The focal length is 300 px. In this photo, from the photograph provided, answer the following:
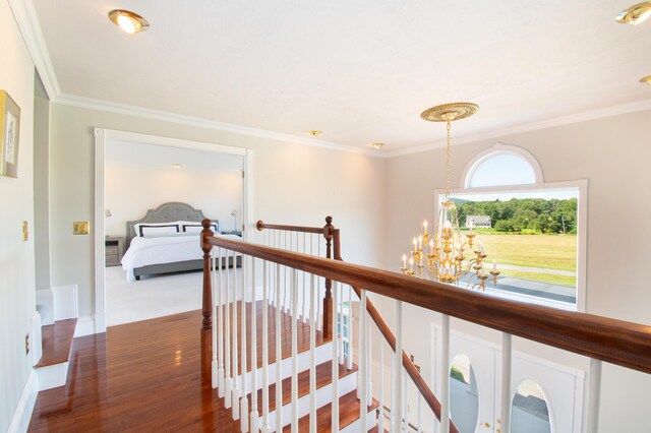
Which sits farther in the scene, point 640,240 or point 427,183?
point 427,183

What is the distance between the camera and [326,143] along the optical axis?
15.1ft

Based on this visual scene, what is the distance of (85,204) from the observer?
2.90m

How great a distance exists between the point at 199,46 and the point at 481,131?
3538 millimetres

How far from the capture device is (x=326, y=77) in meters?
2.40

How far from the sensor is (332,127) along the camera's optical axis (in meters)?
3.79

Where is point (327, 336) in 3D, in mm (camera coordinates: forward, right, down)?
(2555, 13, 1037)

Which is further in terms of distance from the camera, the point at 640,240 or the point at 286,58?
the point at 640,240

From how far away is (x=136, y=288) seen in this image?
4.68 metres

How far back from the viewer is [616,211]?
10.0 feet

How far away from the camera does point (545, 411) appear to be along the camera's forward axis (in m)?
3.51

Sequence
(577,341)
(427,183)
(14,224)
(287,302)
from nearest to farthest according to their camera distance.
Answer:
(577,341) < (14,224) < (287,302) < (427,183)

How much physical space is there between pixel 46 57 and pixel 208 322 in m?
2.18

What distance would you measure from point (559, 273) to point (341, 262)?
3.94 meters

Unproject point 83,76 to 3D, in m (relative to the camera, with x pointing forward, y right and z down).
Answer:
(2.38, -1.94, -1.12)

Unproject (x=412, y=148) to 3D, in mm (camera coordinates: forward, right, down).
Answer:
(4945, 1448, -1126)

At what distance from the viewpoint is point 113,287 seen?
188 inches

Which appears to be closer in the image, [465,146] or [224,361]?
[224,361]

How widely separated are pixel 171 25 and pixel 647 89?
12.6 feet

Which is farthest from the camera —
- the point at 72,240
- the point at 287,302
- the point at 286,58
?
the point at 287,302

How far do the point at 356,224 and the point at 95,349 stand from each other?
12.2 feet

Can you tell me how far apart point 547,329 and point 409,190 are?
466cm

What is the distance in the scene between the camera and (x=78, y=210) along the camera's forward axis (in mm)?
2879
